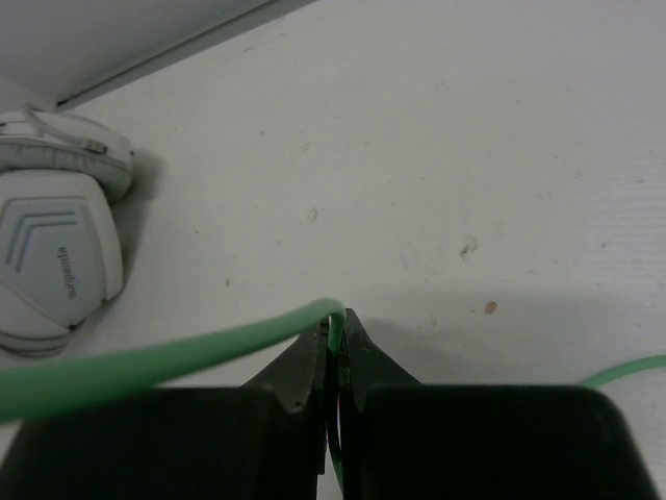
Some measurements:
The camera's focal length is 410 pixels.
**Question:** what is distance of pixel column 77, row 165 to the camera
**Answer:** From where the picture was taken, pixel column 77, row 165 is about 10.4 in away.

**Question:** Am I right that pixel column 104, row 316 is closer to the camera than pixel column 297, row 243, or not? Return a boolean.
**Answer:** false

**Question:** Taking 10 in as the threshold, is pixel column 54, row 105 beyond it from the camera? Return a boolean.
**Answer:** true

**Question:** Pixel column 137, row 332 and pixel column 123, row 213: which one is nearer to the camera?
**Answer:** Between pixel column 137, row 332 and pixel column 123, row 213, the lens is nearest to pixel column 137, row 332.

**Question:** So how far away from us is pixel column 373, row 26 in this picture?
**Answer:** Looking through the camera, pixel column 373, row 26 is about 9.6 in away.

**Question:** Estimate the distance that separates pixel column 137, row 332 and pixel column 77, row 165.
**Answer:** The direct distance between pixel column 137, row 332 and pixel column 77, row 165 works out to 4.7 in.

